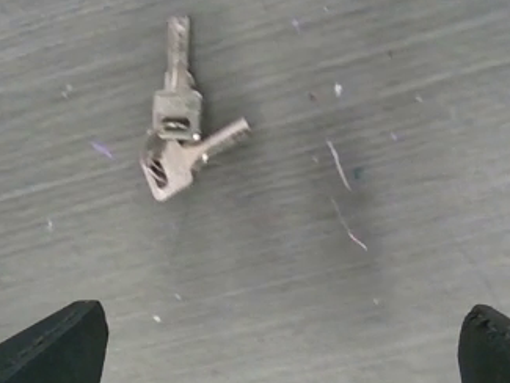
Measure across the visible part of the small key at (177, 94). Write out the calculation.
Actual size ≈ 4.1 cm
Endpoints: (175, 140), (182, 16)
Size in pixels = √((182 − 175)² + (140 − 16)²) = 124 px
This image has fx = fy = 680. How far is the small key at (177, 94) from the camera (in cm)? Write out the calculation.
Depth = focal length × actual size ÷ size in pixels = 680 × 4.1 ÷ 124 = 22.5 cm
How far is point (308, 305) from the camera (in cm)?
23.8
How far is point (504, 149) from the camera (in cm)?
22.1
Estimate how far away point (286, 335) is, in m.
0.241
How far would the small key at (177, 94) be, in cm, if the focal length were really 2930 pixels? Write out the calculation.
Depth = focal length × actual size ÷ size in pixels = 2930 × 4.1 ÷ 124 = 96.9 cm
